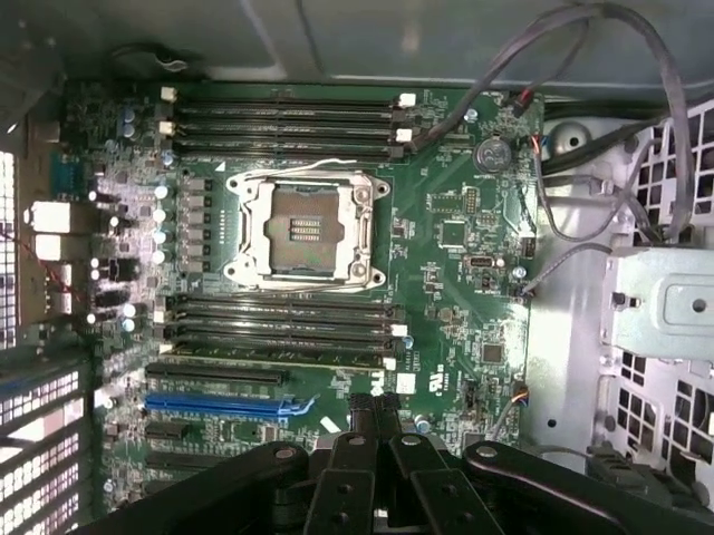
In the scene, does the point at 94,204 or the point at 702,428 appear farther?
the point at 94,204

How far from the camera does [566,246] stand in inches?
10.94

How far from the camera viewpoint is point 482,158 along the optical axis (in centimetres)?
26.5

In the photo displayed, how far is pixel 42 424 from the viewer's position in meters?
0.255

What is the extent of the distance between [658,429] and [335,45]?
0.899 feet

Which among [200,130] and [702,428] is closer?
[702,428]

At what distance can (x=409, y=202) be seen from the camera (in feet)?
0.904

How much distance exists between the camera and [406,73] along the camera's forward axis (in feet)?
0.846

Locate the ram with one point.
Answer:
[286, 359]

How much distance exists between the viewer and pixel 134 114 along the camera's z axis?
277 millimetres

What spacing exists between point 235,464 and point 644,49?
0.259m

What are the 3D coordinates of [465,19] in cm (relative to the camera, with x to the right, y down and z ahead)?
(4.9, -11.3, 19.4)

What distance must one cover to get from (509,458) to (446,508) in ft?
0.094

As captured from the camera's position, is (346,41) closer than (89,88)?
Yes

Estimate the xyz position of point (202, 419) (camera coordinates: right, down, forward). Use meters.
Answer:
(-0.103, 0.099, 0.294)

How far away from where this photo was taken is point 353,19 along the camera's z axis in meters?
0.200

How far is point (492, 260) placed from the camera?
26.2 centimetres

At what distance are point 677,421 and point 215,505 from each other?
0.247 metres
